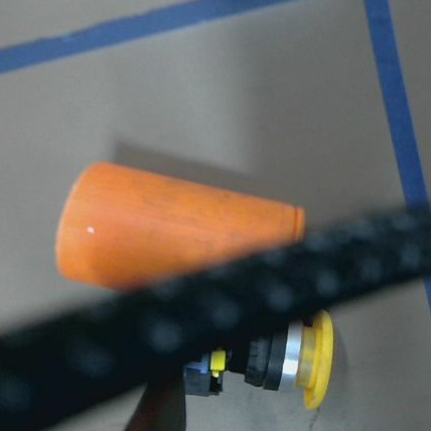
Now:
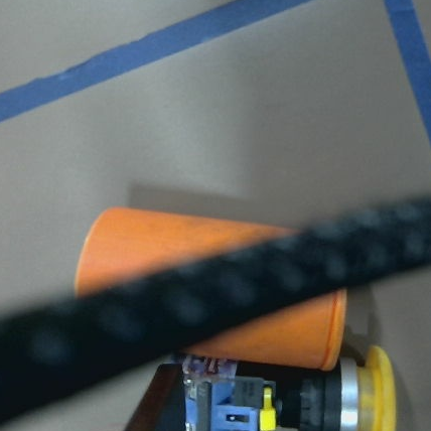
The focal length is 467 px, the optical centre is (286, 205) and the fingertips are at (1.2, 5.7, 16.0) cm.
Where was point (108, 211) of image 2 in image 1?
[95, 165]
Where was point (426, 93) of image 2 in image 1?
[392, 93]
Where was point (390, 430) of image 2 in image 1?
[324, 380]
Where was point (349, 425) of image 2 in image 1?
[290, 374]
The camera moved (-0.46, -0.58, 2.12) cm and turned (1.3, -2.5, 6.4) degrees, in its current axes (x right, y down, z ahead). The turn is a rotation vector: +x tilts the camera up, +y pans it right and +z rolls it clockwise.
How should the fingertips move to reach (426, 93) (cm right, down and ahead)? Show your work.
Same point in image 1: (392, 93)
Lens distortion: small
Without the rotation = (392, 93) rotated by (-1.3, 2.5, -6.4) degrees = (400, 91)
Disparity in x = 400 - 426 = -26 px
Pixels from centre = 400 - 286 = 114 px
Depth = (focal length × move right - pixels from centre × move ahead) / disparity = (467 × (-0.46) - 114 × 2.12) / (-26) = (-214.82 - 241.68) / (-26) = -456.5 / (-26) = 17.6 cm
Right of the camera = (x - centre x) × depth / focal length = (426 - 286) × 17.6 / 467 = 5.3 cm
Down from the camera = (y - centre y) × depth / focal length = (93 - 205) × 17.6 / 467 = -4.2 cm
Offset = (right, down, depth) - fingertips = (5.3, -4.2, 17.6) - (1.2, 5.7, 16.0) = (4.1, -9.9, 1.6) cm
Is that point where the fingertips would close? no
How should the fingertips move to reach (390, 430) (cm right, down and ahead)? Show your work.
Same point in image 1: (324, 380)
Lens distortion: small
Without the rotation = (324, 380) rotated by (-1.3, 2.5, -6.4) degrees = (365, 387)
Disparity in y = 387 - 430 = -43 px
Pixels from centre = 387 - 205 = 182 px
Depth = (focal length × move down - pixels from centre × move ahead) / disparity = (467 × (-0.58) - 182 × 2.12) / (-43) = (-270.86 - 385.84) / (-43) = -656.7 / (-43) = 15.3 cm
Right of the camera = (x - centre x) × depth / focal length = (390 - 286) × 15.3 / 467 = 3.4 cm
Down from the camera = (y - centre y) × depth / focal length = (430 - 205) × 15.3 / 467 = 7.4 cm
Offset = (right, down, depth) - fingertips = (3.4, 7.4, 15.3) - (1.2, 5.7, 16.0) = (2.2, 1.7, -0.7) cm
Is that point where the fingertips would close? maybe
